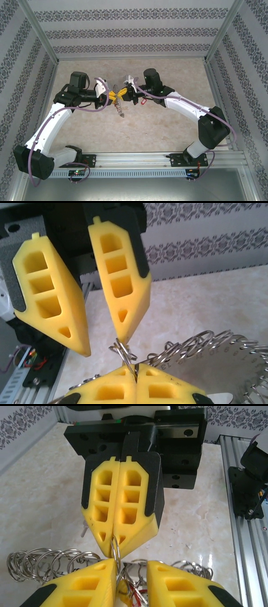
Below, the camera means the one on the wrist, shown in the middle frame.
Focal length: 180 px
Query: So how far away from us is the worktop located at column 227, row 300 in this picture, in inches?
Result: About 19.1 inches from the camera.
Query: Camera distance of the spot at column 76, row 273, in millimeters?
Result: That's 141 millimeters.
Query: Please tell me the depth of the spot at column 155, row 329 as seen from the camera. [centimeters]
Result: Depth: 45.1 centimeters.
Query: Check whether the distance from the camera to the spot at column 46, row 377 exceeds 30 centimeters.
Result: yes
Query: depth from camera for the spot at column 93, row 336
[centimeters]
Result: I'd say 47.4 centimeters.
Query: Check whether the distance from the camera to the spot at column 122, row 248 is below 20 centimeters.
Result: yes
